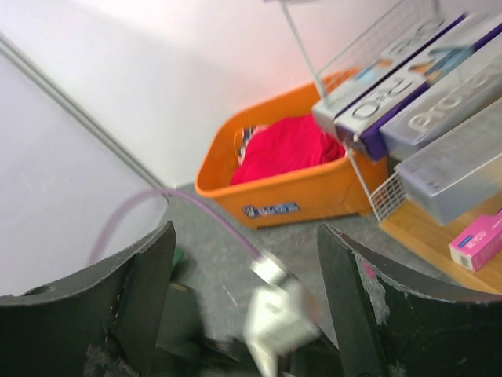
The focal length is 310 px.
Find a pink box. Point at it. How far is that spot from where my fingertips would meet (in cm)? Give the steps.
Where the fingertips would meet: at (245, 232), depth ~ 14.9 cm
Pink box: at (476, 245), depth ~ 39.1 cm
Ahead = object depth - fingertip depth = 39.1 - 14.9 = 24.2 cm
Right of the fingertips ~ 29.5 cm
Down from the fingertips ~ 5.2 cm
Distance = sqrt(ahead**2 + right**2 + down**2) = sqrt(24.2**2 + 29.5**2 + 5.2**2) = 38.5 cm
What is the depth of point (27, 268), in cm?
73.1
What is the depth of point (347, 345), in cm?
10.6
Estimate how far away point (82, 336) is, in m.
0.067
